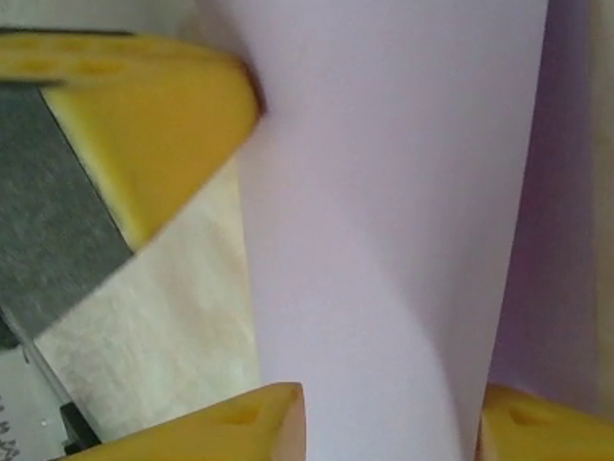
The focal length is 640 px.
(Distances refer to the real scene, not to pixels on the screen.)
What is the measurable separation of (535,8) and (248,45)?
0.075 m

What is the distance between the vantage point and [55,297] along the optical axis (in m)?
0.133

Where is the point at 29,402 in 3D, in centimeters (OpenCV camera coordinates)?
(-30.4, 18.8, 75.8)

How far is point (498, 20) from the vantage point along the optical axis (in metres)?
0.081

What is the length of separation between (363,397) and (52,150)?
0.082 metres

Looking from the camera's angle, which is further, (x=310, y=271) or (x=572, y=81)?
(x=310, y=271)

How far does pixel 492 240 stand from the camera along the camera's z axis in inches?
3.76

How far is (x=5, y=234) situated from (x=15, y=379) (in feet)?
2.261

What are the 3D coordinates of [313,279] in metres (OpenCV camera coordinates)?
(0.002, 0.011, 0.146)

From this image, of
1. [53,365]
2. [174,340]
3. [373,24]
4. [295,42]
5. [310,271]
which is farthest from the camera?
[53,365]

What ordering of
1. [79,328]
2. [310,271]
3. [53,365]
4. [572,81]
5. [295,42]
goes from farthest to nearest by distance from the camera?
1. [53,365]
2. [79,328]
3. [310,271]
4. [295,42]
5. [572,81]

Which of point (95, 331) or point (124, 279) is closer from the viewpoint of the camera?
point (124, 279)

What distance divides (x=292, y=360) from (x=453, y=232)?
79mm

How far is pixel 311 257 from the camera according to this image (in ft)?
0.471

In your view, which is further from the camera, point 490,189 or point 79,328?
point 79,328

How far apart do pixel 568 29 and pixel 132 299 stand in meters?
0.247

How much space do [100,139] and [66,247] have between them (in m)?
0.023

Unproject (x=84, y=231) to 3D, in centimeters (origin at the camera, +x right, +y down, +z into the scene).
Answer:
(-4.2, 0.0, 12.6)

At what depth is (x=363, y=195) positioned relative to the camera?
0.393 ft

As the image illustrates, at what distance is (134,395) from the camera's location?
348mm

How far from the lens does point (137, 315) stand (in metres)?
0.289

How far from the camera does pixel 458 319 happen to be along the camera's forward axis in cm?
10.8

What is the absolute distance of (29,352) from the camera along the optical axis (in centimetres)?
71.5
